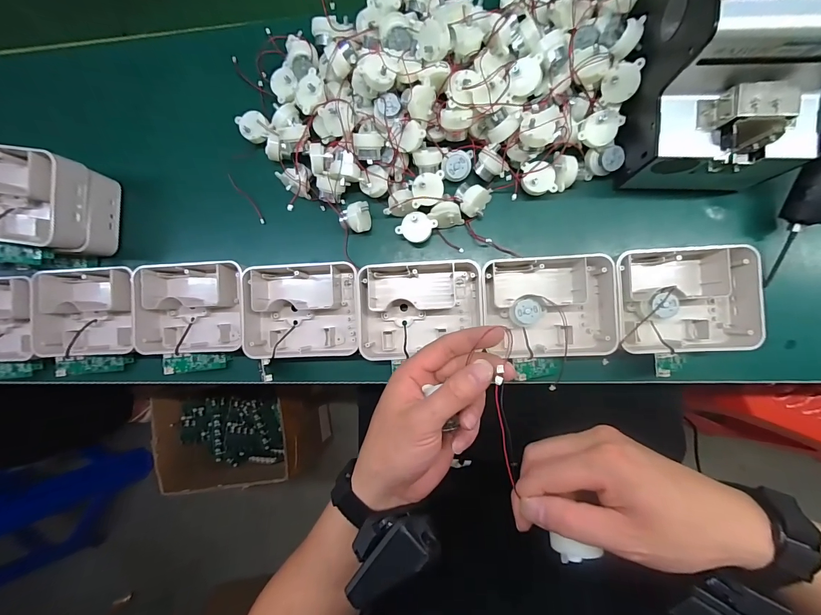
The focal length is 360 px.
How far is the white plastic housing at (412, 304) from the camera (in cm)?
38.3
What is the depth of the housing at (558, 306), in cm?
36.7
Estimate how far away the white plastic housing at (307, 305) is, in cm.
39.5
